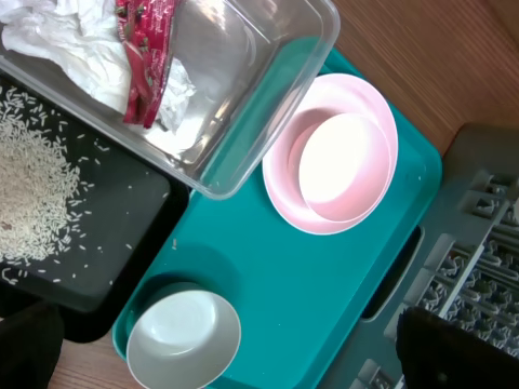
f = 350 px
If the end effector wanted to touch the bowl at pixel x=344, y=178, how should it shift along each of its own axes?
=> It's 0.140 metres right, 0.102 metres down and 0.333 metres forward.
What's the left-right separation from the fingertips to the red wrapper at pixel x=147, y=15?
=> From here, 0.068 metres left.
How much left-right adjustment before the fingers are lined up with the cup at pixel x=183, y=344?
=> From here, 0.057 metres left.
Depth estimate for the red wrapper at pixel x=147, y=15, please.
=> Approximately 0.283 metres.
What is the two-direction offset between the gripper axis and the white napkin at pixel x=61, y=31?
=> Shift 0.135 metres left and 0.067 metres up.
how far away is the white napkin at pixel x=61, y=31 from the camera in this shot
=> 0.275 metres.
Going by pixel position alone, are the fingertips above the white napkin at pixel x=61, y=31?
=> No.
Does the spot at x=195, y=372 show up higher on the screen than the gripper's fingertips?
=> No.
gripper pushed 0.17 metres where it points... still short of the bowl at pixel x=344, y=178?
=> yes
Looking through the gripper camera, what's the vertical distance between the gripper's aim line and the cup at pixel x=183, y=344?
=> Target offset 0.266 metres down.
